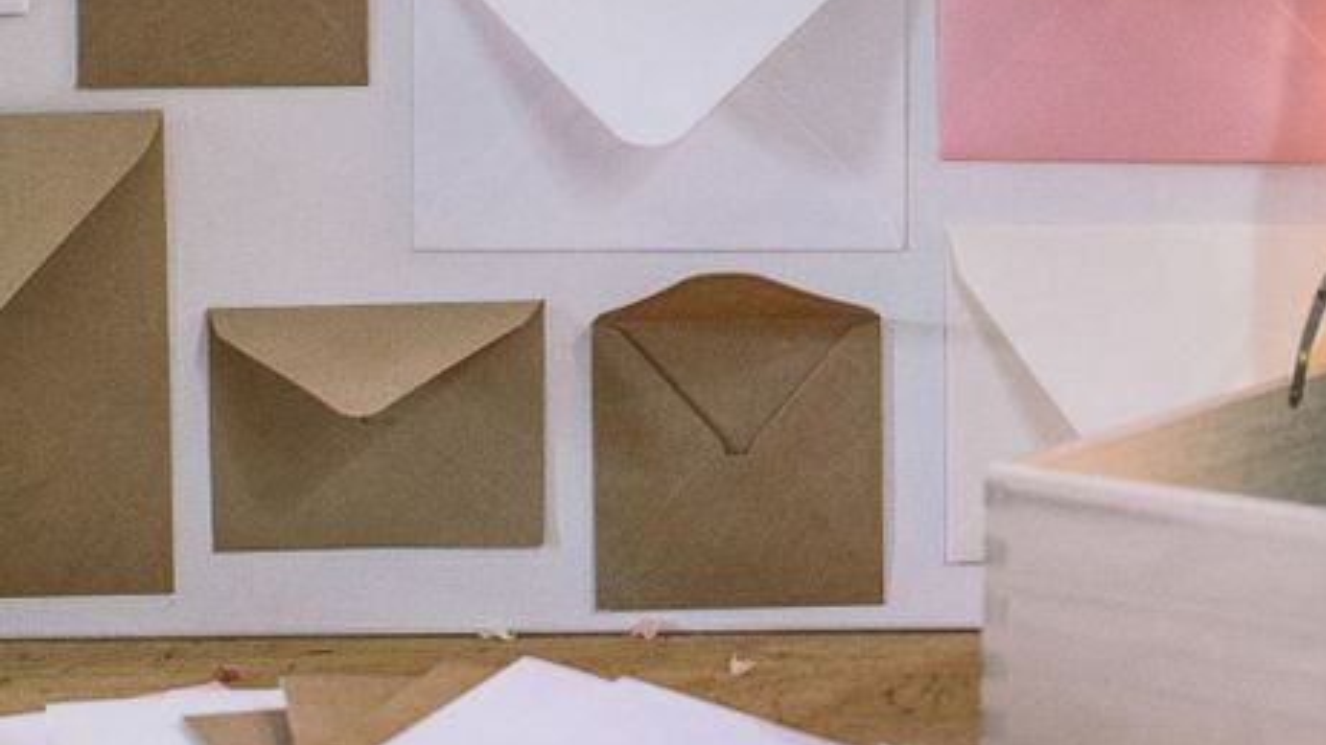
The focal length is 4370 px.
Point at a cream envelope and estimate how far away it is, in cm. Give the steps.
Pixel: (657, 79)
Edges: (415, 73), (904, 79)
Size in the image = sqrt((904 - 415)^2 + (79 - 73)^2) = 489 px
Real size ≈ 16.5 cm
Distance from the camera = focal length * real size / size in the image = 4370 * 16.5 / 489 = 147.5 cm
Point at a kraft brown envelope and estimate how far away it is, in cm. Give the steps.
Pixel: (378, 427)
Edges: (214, 427), (542, 427)
Size in the image = 542 - 214 = 328 px
Real size ≈ 11.1 cm
Distance from the camera = focal length * real size / size in the image = 4370 * 11.1 / 328 = 147.9 cm
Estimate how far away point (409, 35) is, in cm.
147.2
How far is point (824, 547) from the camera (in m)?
1.48
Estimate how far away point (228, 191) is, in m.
1.47
